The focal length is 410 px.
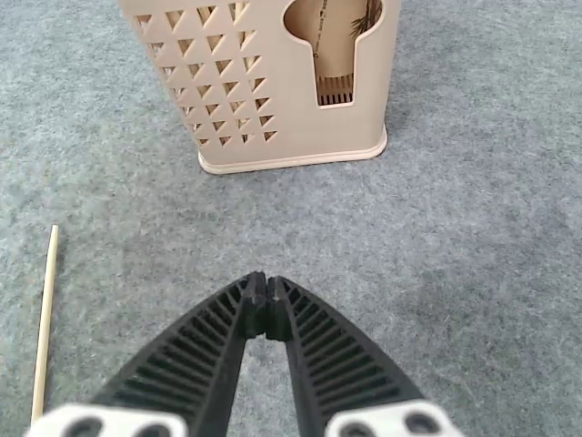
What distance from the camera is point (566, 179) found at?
0.276 meters

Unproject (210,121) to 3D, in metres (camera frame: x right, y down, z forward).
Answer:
(-0.058, -0.063, 0.267)

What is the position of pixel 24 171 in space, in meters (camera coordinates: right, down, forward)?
(-0.225, -0.039, 0.336)

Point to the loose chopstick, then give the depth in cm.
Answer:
(44, 321), 26.7 cm

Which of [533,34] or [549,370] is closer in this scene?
[549,370]

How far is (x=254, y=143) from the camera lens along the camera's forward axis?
287mm

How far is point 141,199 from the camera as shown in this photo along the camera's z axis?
12.13 inches

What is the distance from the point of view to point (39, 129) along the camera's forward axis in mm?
357

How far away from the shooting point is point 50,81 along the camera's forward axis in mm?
388

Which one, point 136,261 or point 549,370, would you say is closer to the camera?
point 549,370

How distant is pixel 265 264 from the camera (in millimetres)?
271

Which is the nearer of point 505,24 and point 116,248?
point 116,248

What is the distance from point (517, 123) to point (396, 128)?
87 mm

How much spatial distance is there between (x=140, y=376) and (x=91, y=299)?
0.707ft

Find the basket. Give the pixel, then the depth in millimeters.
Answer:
(273, 82), 239 millimeters

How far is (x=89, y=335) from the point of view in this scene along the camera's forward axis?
0.261 meters

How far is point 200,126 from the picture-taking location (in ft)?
0.888

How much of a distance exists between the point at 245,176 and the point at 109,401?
240mm

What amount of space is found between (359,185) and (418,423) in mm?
229
